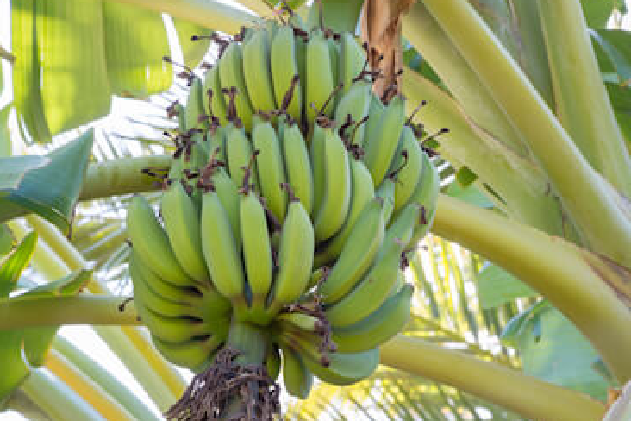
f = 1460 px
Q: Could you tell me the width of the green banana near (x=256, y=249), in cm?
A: ~3.3 centimetres
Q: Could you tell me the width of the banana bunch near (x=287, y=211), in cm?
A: ~38.5 centimetres
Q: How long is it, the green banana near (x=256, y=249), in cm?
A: ~14.8 centimetres
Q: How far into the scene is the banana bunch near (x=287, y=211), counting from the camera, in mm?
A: ~1926 millimetres
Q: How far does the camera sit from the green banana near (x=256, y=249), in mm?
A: ~1859 millimetres
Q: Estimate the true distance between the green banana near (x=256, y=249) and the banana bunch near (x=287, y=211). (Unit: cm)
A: ~9.1 centimetres
